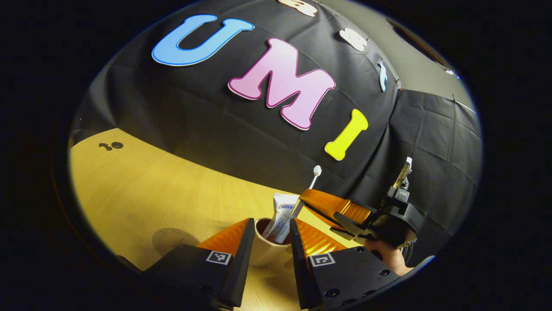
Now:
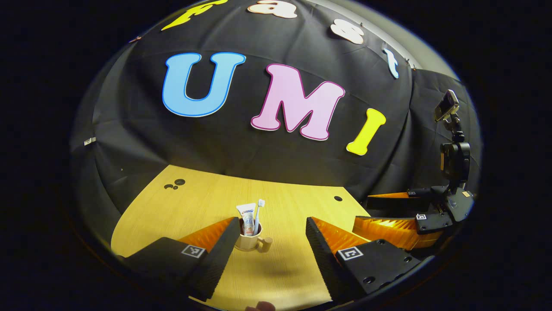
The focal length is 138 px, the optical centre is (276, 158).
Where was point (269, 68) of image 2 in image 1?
[271, 40]
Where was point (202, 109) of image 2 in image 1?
[183, 59]
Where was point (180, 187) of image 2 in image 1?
[115, 150]
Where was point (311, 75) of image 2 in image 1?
[308, 59]
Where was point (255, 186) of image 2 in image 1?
[206, 174]
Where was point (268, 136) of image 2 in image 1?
[242, 105]
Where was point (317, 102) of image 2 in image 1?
[306, 85]
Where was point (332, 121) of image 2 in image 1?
[316, 110]
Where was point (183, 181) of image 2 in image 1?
[121, 146]
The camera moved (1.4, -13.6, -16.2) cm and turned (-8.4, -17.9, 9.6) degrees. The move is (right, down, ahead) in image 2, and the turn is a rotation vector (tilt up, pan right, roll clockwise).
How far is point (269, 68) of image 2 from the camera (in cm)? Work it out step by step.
Match in image 1: (271, 40)
Lens distortion: too large to triangulate
Depth ≈ 41.3 cm
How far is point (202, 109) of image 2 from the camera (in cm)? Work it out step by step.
Match in image 1: (183, 59)
Lens distortion: too large to triangulate
Depth ≈ 44.9 cm
